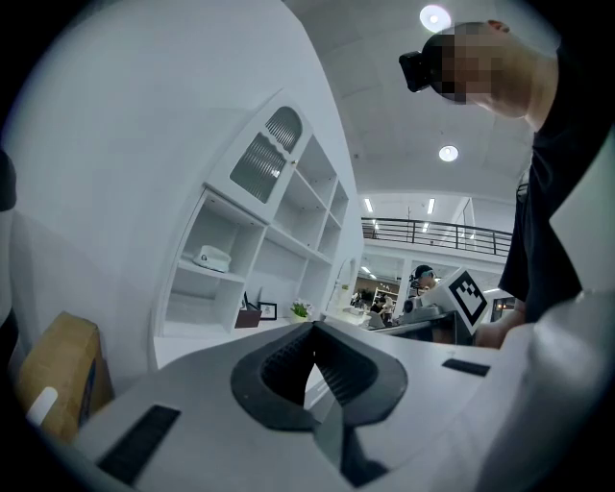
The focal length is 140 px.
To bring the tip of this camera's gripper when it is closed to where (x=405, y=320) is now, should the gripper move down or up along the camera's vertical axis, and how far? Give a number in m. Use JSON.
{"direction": "down", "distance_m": 0.048}

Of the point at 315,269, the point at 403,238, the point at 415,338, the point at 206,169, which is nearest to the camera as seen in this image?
the point at 415,338

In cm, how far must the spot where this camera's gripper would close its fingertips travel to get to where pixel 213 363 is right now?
8.0

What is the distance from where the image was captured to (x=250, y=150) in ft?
1.544

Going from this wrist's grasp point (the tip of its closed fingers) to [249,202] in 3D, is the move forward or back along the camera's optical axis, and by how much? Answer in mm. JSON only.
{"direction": "forward", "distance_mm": 394}

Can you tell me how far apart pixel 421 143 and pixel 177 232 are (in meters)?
5.783

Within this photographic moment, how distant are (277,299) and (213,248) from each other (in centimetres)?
68.5

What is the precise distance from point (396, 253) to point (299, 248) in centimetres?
405.9

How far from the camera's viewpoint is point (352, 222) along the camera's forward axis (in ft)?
6.723

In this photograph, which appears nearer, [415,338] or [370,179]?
[415,338]

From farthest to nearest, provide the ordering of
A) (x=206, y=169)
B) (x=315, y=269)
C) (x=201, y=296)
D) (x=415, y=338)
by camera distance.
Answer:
(x=315, y=269) → (x=201, y=296) → (x=206, y=169) → (x=415, y=338)

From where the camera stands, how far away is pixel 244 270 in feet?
1.875

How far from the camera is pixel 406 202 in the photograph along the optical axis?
16.719ft

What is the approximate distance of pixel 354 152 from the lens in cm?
446.8

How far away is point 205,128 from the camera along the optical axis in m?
0.361

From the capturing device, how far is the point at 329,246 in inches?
47.47

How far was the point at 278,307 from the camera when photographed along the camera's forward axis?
1.042 meters

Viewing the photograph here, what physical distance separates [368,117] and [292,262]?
4832mm

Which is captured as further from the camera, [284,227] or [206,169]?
[284,227]

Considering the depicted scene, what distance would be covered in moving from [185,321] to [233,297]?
0.225 m

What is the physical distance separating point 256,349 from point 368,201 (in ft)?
21.564

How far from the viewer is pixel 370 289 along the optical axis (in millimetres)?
5106

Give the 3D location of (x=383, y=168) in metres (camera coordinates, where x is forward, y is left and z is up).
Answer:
(4.530, -2.701, 2.840)

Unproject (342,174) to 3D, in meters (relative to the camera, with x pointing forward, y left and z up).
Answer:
(1.630, -0.407, 0.884)

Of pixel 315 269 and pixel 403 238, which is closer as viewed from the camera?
pixel 315 269

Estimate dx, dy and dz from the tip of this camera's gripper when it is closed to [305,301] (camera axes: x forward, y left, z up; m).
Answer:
(0.921, 0.037, -0.347)

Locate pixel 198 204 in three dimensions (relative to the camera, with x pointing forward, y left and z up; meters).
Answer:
(0.375, 0.341, 0.133)
